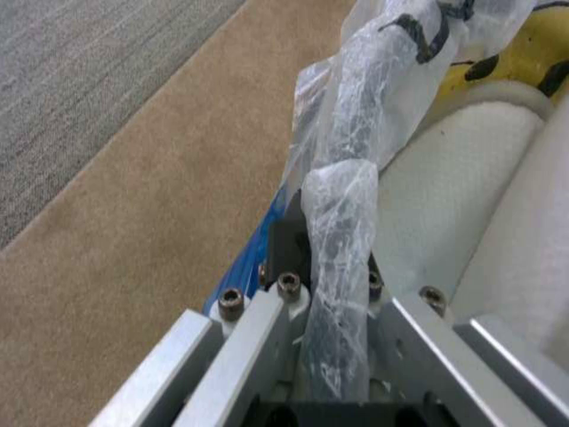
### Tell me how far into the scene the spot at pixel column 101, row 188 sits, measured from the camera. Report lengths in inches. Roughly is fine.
18 inches

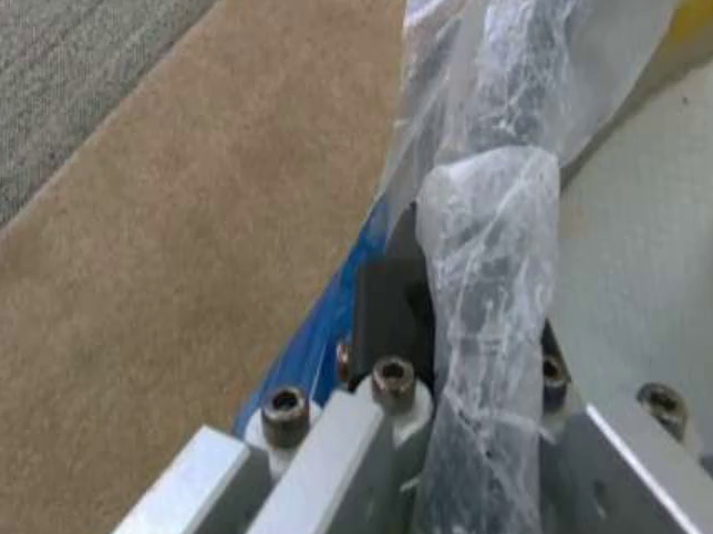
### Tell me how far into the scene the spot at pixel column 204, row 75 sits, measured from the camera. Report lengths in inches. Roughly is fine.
23 inches

